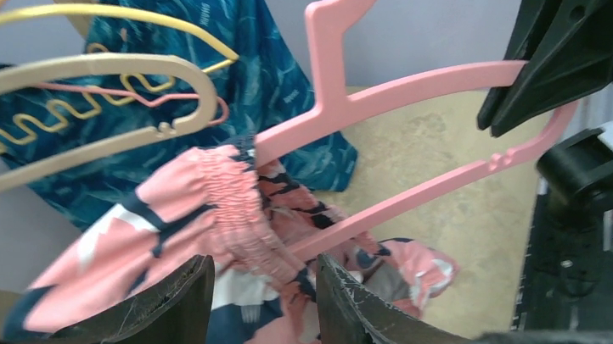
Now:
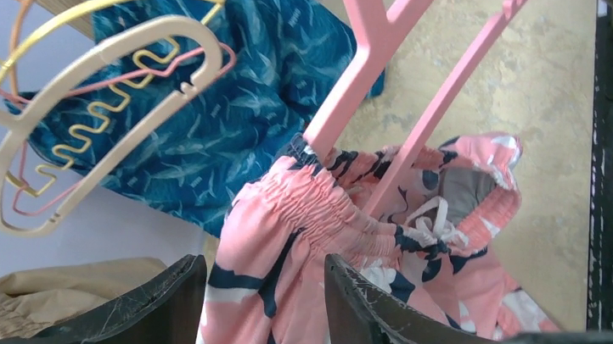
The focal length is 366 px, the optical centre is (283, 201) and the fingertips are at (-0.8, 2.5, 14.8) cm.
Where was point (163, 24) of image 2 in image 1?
[168, 62]
